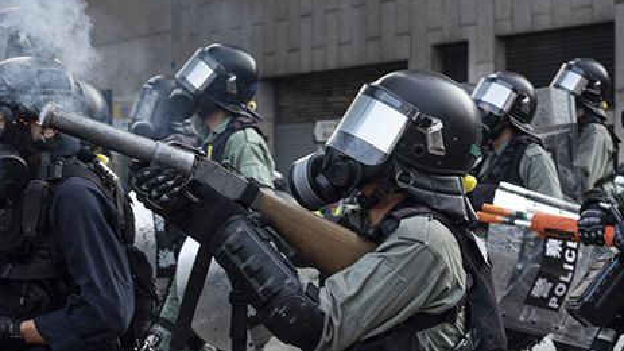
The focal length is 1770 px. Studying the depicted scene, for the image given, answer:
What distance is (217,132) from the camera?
8139 mm

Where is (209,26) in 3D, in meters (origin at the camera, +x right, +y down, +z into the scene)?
(-1.06, -1.54, 18.43)

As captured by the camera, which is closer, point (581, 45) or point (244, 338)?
point (244, 338)

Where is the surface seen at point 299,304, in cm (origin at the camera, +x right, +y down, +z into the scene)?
(-3, 28, 384)

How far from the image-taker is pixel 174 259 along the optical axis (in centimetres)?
744

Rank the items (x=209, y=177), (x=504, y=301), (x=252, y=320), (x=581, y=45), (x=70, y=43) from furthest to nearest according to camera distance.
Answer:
(x=581, y=45) > (x=504, y=301) > (x=70, y=43) > (x=252, y=320) > (x=209, y=177)

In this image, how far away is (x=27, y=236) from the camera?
4611 millimetres

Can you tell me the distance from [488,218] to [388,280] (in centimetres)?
359

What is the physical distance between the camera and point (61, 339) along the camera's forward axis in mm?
4512

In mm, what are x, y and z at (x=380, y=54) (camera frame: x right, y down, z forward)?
(890, -1559, 23012)

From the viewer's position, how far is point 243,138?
8001 millimetres

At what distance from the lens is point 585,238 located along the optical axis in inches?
270

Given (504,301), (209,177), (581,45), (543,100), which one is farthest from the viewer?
(581,45)

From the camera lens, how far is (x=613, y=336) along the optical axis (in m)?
7.07

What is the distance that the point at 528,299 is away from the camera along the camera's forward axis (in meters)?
7.96

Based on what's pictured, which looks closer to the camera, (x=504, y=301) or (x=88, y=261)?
(x=88, y=261)

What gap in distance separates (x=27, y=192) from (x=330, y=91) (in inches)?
786

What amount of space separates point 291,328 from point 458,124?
685 millimetres

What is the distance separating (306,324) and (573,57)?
650 inches

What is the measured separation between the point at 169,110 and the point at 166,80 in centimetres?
30

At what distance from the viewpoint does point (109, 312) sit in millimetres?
4526

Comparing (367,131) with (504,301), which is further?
(504,301)

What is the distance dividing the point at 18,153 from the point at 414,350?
1.29 metres
